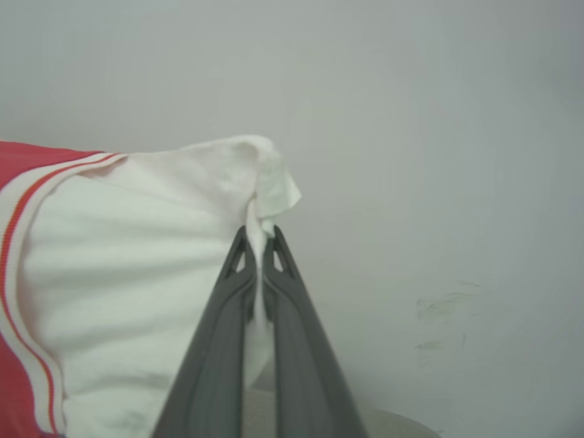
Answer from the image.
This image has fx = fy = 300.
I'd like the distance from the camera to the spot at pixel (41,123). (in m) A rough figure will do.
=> 0.35 meters.
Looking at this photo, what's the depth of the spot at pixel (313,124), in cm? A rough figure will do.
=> 38 centimeters.
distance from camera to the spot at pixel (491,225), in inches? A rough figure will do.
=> 18 inches.
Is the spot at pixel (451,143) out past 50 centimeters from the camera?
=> No.
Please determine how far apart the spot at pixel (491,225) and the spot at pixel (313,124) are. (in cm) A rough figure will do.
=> 30 centimeters.
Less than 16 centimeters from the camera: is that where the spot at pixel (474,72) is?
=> No.
